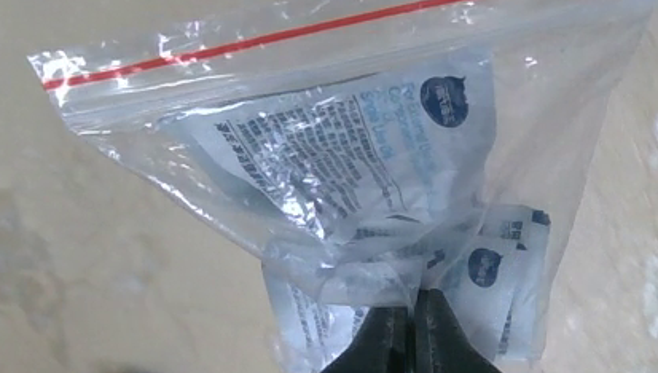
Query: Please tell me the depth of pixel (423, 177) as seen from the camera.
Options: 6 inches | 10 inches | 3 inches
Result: 6 inches
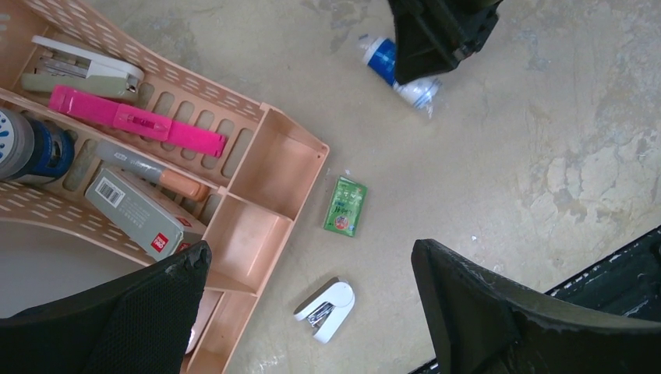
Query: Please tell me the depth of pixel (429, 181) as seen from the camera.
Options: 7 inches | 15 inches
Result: 15 inches
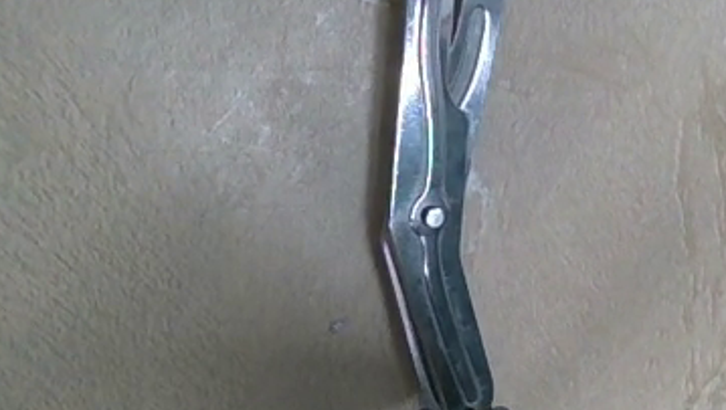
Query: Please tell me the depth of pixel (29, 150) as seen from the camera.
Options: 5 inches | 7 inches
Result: 5 inches
